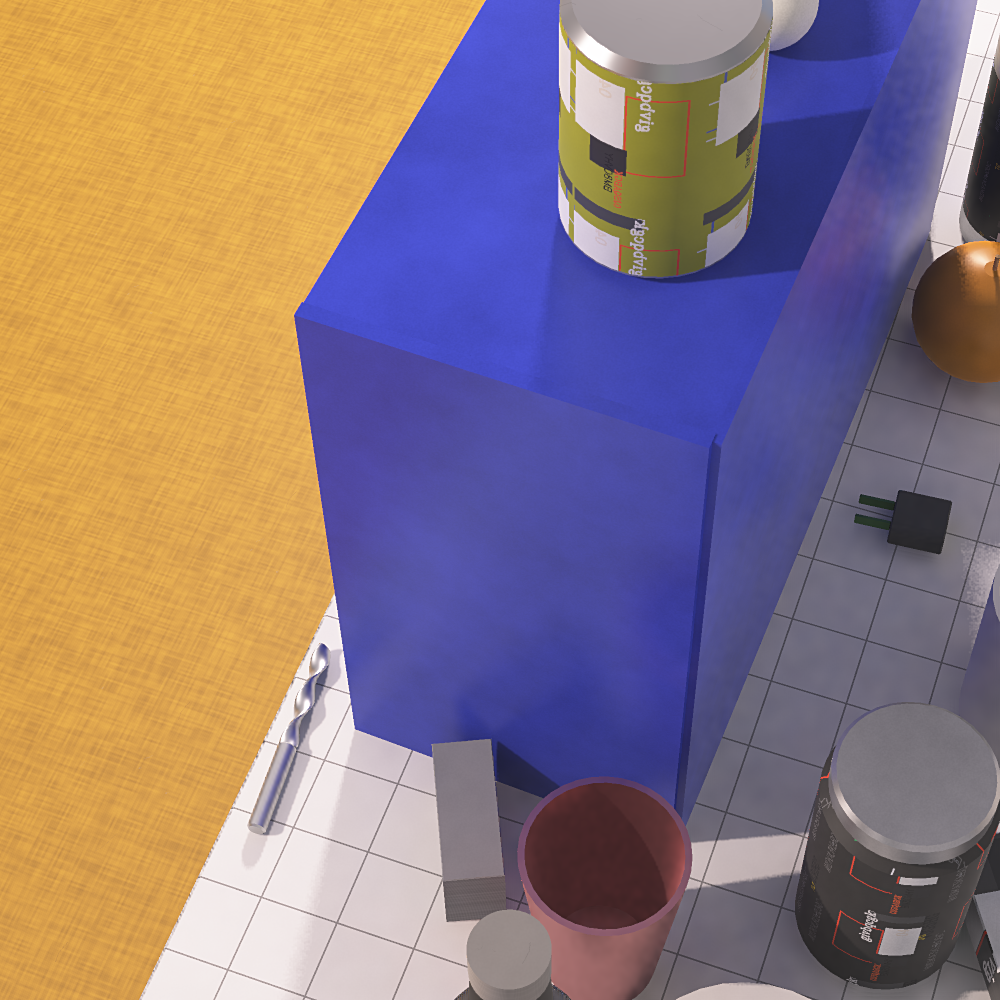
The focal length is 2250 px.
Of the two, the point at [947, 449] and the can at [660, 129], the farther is the point at [947, 449].
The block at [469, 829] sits 1022 millimetres from the camera.
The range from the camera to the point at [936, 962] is 1008 millimetres.
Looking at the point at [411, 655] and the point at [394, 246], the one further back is the point at [411, 655].
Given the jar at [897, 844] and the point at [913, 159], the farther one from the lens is the point at [913, 159].
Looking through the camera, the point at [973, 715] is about 1076 millimetres away.
